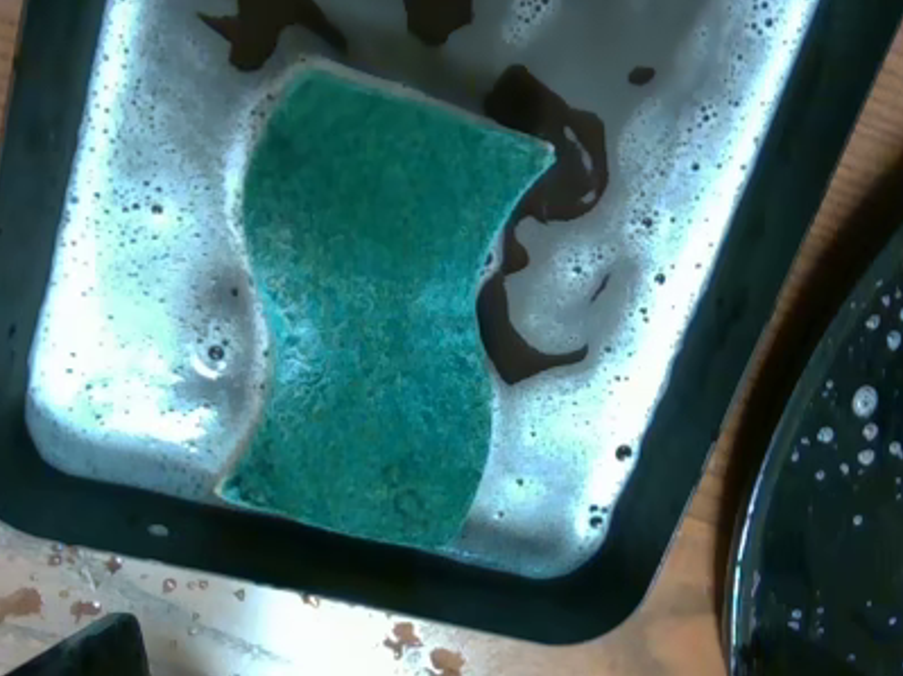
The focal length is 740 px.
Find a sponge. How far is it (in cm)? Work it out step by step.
Location: (372, 306)
Endpoints: (318, 526), (412, 95)
Apparent span = sqrt((412 - 318)^2 + (526 - 95)^2) = 441 px
True span: about 11.3 cm
Depth = focal length * true span / apparent span = 740 * 11.3 / 441 = 19.0 cm
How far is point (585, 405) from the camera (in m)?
0.226
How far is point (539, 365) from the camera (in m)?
0.220
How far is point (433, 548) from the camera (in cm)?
20.8
